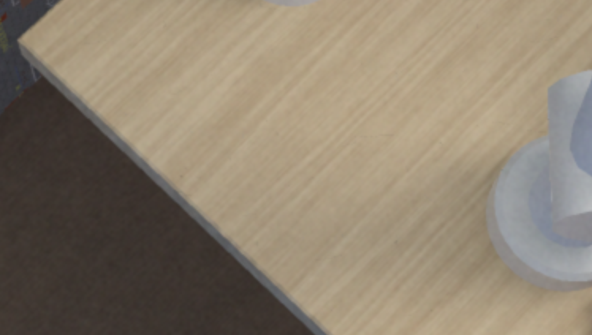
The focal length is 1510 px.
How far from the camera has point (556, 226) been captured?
79.7 cm

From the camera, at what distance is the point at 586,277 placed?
88.3cm

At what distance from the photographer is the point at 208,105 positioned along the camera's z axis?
0.933m

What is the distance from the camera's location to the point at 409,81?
94.6cm

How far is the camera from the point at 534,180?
0.896 m

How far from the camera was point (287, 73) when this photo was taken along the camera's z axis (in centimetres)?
94.3
